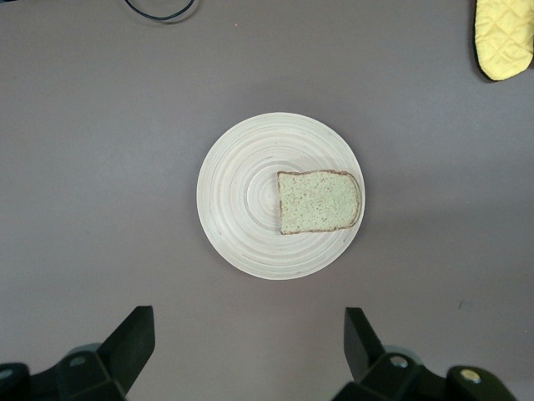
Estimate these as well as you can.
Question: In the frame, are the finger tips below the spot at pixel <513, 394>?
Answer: No.

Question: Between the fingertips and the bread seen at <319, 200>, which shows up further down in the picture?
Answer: The fingertips.

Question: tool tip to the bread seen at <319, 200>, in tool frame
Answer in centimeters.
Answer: 9.9 centimeters right, 3.2 centimeters up, 41.5 centimeters forward.

